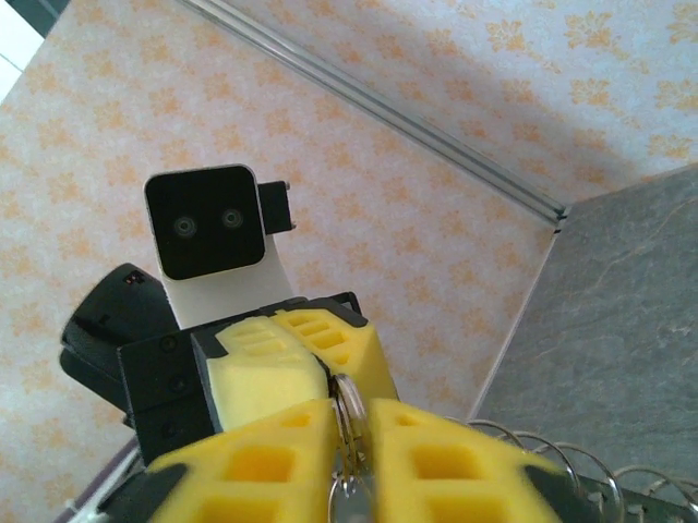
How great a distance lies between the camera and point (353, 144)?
0.78 metres

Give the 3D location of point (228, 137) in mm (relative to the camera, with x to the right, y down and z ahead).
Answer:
(-220, -212, 749)

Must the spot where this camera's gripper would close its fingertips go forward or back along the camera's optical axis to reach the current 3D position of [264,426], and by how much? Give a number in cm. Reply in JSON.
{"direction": "back", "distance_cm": 1.8}

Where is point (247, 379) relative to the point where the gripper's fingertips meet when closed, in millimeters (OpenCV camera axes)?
(-27, -5, 13)

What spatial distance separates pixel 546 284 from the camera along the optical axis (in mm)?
690

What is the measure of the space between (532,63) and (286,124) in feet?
1.38

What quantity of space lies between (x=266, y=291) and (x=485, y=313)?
2.259 feet

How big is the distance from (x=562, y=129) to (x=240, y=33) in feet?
1.83

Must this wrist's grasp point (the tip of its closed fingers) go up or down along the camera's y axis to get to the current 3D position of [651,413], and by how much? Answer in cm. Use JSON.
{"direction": "down", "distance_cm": 11.6}

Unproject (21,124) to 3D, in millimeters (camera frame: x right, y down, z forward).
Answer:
(-551, -221, 700)

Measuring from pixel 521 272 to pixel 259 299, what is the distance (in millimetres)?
732

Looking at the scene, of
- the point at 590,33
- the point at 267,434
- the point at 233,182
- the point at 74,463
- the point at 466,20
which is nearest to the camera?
the point at 267,434

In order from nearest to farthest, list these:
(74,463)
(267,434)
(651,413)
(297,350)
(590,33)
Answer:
(267,434) → (297,350) → (651,413) → (590,33) → (74,463)

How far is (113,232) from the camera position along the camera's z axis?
2.341 feet

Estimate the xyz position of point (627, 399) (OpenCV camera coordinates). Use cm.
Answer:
(28.6, 14.8, 44.1)

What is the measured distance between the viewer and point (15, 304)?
0.69m

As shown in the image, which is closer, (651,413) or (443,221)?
(651,413)

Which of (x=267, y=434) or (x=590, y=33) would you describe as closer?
(x=267, y=434)

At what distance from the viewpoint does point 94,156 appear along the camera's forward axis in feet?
2.35

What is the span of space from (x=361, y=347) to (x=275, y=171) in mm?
680

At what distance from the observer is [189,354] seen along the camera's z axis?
6.26 inches

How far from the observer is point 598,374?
49.5 cm

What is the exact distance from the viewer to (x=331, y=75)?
0.76 metres

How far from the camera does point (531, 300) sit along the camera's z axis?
2.325ft

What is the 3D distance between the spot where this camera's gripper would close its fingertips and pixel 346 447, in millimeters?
9

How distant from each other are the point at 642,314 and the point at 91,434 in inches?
32.28

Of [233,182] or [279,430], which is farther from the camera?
[233,182]
